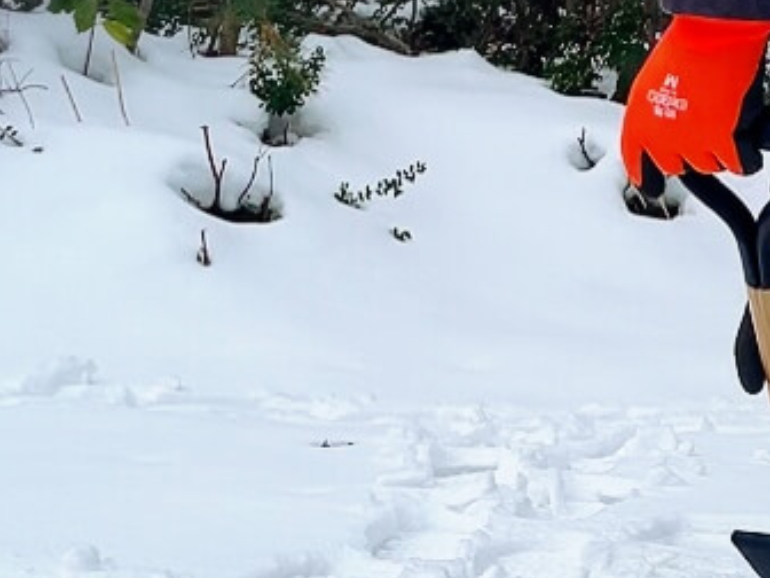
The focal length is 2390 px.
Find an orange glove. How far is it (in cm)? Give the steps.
Location: (695, 102)
Edges: (645, 193), (741, 21)
Span in pixels = sqrt((741 - 645)^2 + (193 - 21)^2) = 197 px
Physical span ≈ 15.6 cm
Distance = focal length * physical span / span in pixels = 2390 * 15.6 / 197 = 189.3 cm
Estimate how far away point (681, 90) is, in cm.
189.6
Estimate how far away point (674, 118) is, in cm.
191.2
